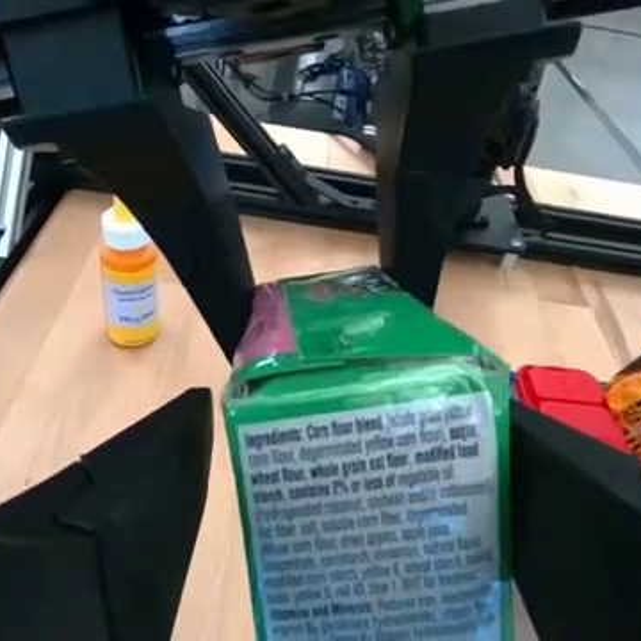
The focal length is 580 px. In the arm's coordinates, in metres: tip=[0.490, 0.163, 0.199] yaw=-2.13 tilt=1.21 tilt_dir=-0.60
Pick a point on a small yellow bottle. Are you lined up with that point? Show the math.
Small yellow bottle: at (130, 276)
Going straight down, the gripper lands at: (348, 416)
Offset right in the picture ≈ -0.095 m
Offset up in the picture ≈ 0.212 m
Picture right, in the arm's axes = (cos(yaw), sin(yaw)) = (cos(-2.13), sin(-2.13)) = (-0.531, -0.848)
Picture up, in the arm's axes = (-sin(yaw), cos(yaw)) = (0.848, -0.531)
Move = offset right × picture right + offset up × picture up = -0.095 × (-0.531, -0.848) + 0.212 × (0.848, -0.531) = (0.230, -0.032) m
Goal = tip + move = (0.490, 0.163) + (0.230, -0.032) = (0.720, 0.131) m
Distance to move = √(0.230² + (-0.032)²) = 0.232 m
Lined up (within 0.02 m)? 0.232 ≥ 0.02, so no
